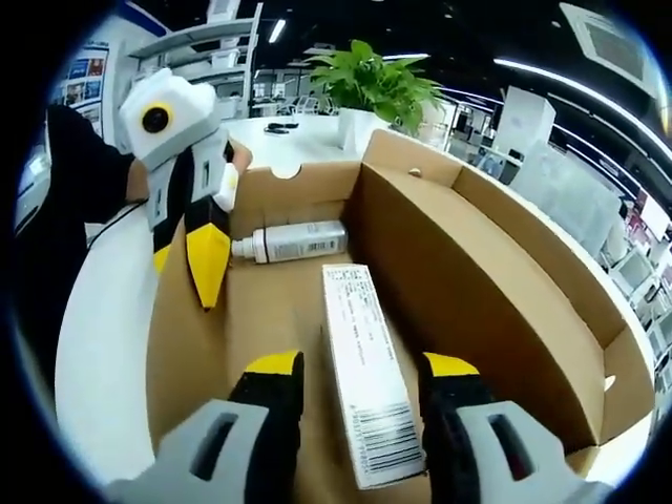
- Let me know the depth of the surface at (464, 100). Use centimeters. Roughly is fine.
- about 398 centimetres
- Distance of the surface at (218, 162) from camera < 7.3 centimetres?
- no
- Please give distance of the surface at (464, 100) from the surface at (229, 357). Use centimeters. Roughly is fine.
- about 635 centimetres
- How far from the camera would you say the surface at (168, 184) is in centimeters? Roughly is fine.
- about 12 centimetres
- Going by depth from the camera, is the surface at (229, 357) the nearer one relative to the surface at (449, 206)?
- yes
